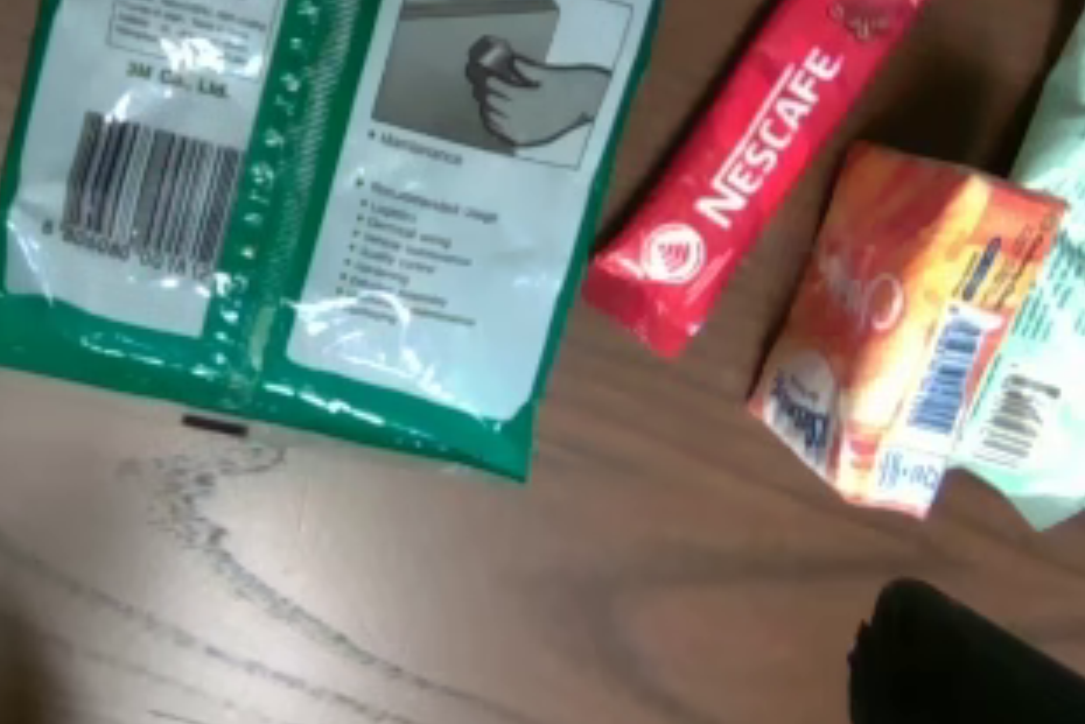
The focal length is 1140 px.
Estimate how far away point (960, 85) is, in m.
0.28
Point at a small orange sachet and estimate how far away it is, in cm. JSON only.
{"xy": [936, 239], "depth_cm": 23.2}
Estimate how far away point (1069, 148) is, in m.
0.26
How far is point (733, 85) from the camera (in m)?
0.26
